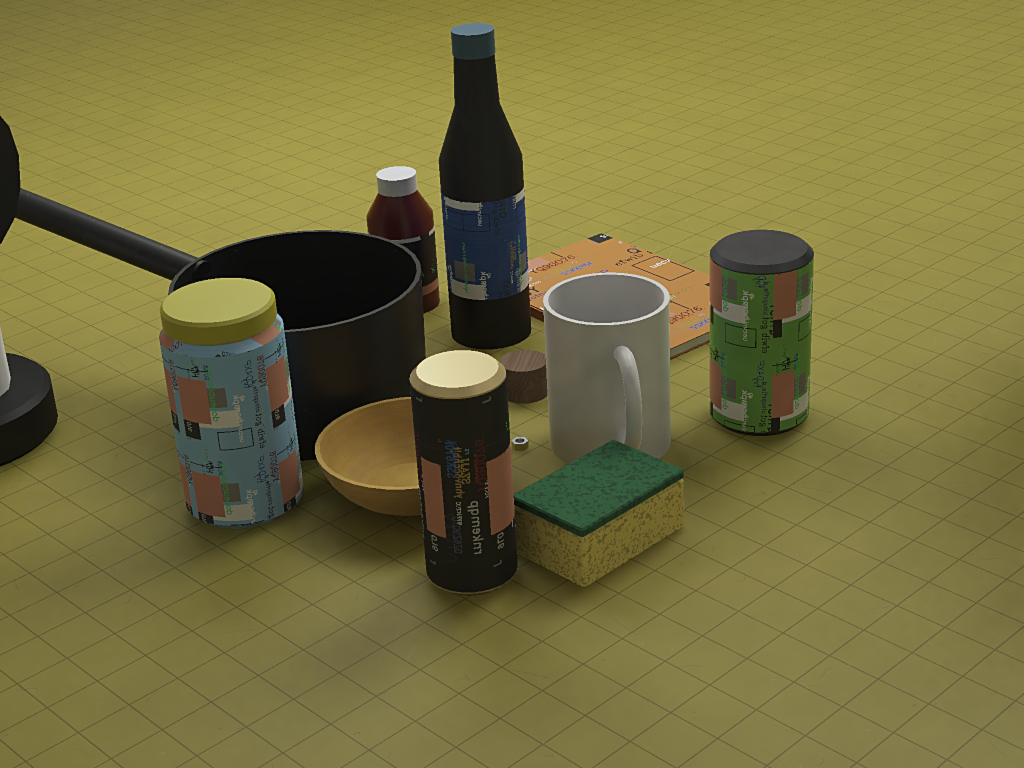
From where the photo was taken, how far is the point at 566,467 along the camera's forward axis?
1032mm

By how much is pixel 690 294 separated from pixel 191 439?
0.442 m

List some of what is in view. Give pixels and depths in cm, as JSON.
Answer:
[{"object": "mug", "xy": [608, 364], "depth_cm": 107.1}, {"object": "cylinder", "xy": [525, 376], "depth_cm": 118.4}]

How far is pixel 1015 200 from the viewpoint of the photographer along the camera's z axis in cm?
147.7

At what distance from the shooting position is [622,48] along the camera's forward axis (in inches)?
76.17

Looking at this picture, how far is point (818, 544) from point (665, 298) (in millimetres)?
184

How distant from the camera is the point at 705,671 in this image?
3.002 ft

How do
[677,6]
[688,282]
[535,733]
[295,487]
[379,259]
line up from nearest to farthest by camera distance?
[535,733] → [295,487] → [379,259] → [688,282] → [677,6]

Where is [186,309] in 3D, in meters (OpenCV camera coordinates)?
(-0.191, -0.044, 1.020)

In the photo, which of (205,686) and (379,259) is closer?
(205,686)

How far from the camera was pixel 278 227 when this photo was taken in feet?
4.949

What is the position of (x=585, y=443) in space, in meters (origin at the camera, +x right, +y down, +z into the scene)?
(0.047, 0.038, 1.101)

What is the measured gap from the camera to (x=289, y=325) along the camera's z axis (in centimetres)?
126.9

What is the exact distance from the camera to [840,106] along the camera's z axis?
171.9 cm

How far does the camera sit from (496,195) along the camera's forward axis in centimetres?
121.9

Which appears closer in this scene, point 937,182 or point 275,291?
point 275,291

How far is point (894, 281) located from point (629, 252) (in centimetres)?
21.0

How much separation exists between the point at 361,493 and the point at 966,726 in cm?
37.5
